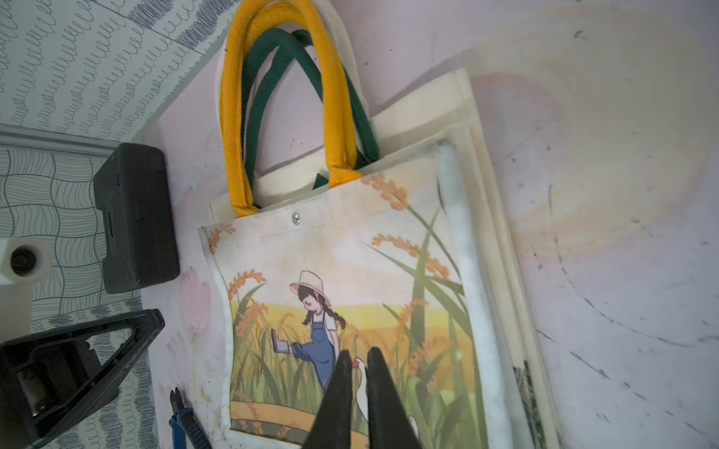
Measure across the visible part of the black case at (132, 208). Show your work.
Actual size ~ 22.7 cm
Edge pixels: (123, 143), (143, 287)
Size in pixels = sqrt((143 - 123)**2 + (287 - 143)**2) = 145 px
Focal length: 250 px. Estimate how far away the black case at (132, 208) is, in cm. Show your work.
Distance from the camera = focal length * actual size / size in pixels = 250 * 22.7 / 145 = 39.1 cm
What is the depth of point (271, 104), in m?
0.306
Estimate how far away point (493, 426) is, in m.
0.151
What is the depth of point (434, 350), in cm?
17.6
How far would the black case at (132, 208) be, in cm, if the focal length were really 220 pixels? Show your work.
Distance from the camera = focal length * actual size / size in pixels = 220 * 22.7 / 145 = 34.4 cm
